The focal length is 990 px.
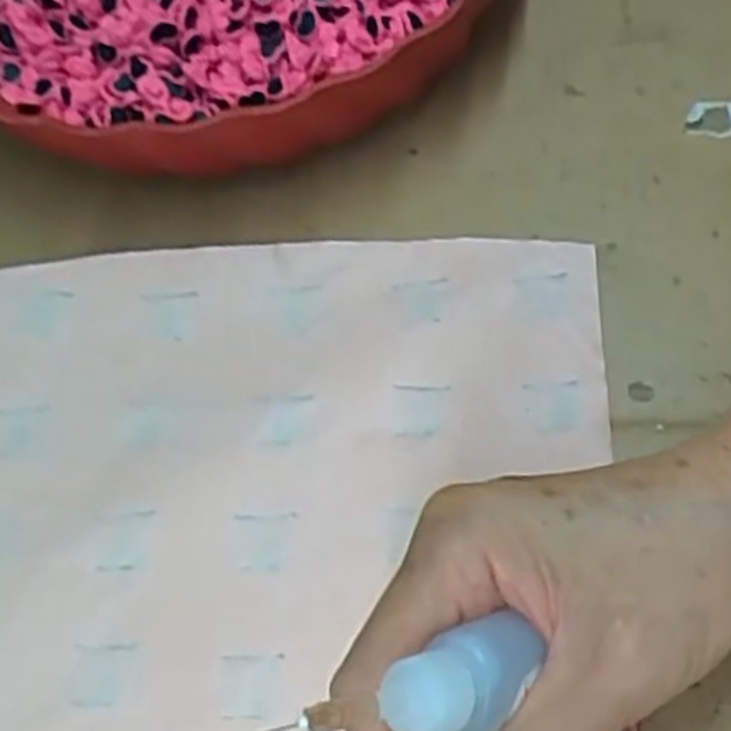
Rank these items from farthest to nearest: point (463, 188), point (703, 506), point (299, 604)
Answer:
point (463, 188) → point (299, 604) → point (703, 506)

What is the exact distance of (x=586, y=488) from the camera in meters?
0.219

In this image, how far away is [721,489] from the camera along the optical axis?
0.216m

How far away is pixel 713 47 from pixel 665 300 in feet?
0.417

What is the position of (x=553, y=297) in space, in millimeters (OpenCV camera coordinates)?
(65, -23, 340)

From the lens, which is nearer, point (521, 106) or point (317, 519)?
point (317, 519)

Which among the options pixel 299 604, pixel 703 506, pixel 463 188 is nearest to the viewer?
pixel 703 506

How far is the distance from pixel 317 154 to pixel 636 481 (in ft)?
0.689

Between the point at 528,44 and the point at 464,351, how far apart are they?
0.149 meters

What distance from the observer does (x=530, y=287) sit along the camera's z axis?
0.345 m

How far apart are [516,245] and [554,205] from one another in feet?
0.076

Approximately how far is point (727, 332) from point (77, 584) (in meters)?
0.221

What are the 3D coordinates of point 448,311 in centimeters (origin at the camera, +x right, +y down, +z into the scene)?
(2.9, -1.8, 34.3)

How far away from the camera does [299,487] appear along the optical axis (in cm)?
31.8

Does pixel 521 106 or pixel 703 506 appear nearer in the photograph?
pixel 703 506

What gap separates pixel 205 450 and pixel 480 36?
0.206m

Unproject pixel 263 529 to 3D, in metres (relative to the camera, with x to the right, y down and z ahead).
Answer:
(-0.030, 0.051, 0.312)

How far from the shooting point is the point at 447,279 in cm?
35.2

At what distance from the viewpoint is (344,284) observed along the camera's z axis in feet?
1.177

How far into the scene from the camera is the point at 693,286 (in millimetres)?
332

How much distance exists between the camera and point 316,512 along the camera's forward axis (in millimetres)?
312

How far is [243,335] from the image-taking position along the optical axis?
1.168 feet

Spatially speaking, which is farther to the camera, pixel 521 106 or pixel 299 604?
pixel 521 106
